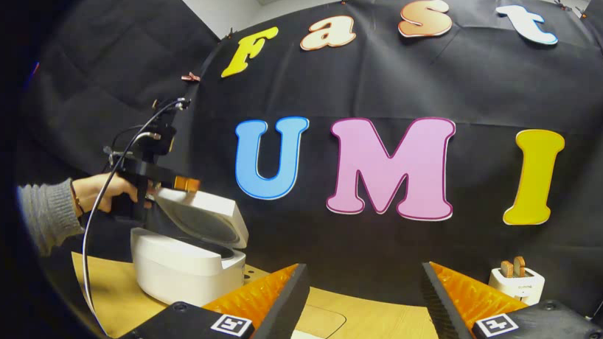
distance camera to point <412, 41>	629 mm
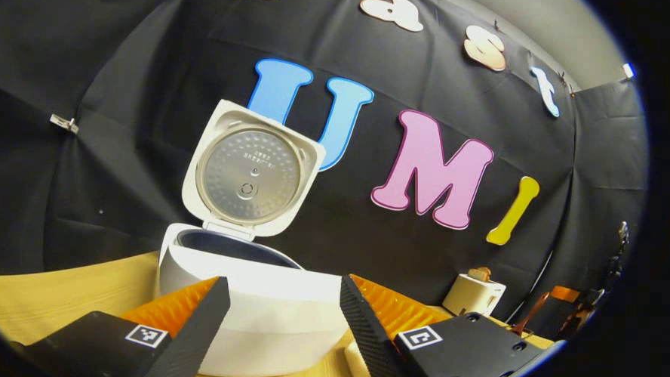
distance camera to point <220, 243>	399 mm
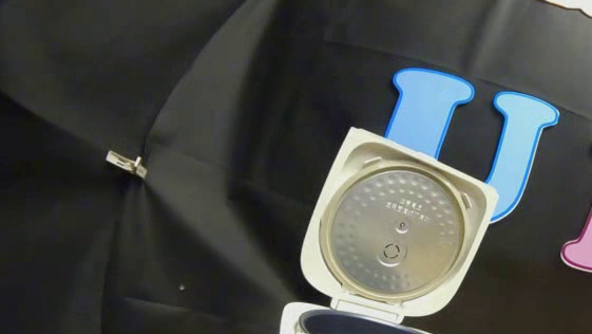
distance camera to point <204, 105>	775 mm
